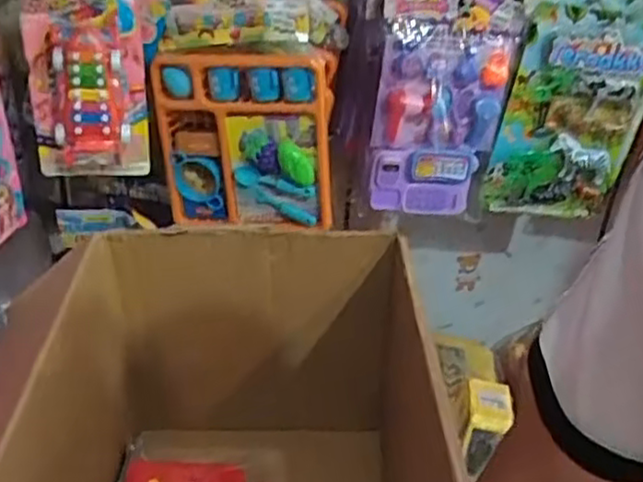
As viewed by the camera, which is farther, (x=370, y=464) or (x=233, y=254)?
(x=370, y=464)

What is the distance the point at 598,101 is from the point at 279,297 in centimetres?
62.8

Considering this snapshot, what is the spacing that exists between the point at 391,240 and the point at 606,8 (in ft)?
1.813

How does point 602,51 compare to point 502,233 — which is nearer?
point 602,51

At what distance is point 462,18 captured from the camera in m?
1.050

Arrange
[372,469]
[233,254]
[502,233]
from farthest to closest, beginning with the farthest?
[502,233] > [372,469] > [233,254]

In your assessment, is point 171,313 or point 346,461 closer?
point 171,313

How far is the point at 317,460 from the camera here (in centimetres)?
95.2

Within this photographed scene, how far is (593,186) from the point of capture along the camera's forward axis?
1229mm

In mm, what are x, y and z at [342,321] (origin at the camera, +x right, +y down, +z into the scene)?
(27, 103, 909)

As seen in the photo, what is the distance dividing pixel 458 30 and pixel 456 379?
0.684 m

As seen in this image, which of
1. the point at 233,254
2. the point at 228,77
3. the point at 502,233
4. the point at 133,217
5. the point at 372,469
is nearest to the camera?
the point at 233,254

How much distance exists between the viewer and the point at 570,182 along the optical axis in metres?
1.221

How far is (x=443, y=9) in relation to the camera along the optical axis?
3.420ft

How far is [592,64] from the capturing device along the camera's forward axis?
1102mm

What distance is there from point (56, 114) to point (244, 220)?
0.319 m

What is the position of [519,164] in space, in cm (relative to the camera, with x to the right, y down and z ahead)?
(34.0, -13.1, 121.9)

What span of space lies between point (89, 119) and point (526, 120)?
680 mm

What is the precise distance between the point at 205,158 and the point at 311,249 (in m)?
0.364

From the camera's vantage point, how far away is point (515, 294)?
1.672 meters

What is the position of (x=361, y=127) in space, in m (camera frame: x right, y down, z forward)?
(0.068, -0.192, 1.209)

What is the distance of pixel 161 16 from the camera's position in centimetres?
103.7

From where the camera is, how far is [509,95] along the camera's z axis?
1.117 metres
